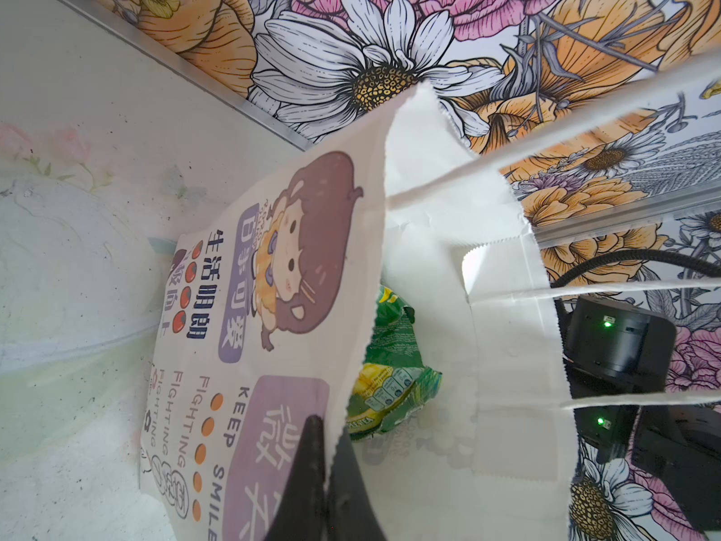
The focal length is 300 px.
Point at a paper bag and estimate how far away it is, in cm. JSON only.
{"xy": [271, 288], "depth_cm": 13.6}
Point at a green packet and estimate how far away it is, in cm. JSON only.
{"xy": [394, 386], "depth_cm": 21.6}
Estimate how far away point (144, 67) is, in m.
0.322
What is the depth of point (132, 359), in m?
0.260
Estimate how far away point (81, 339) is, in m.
0.240
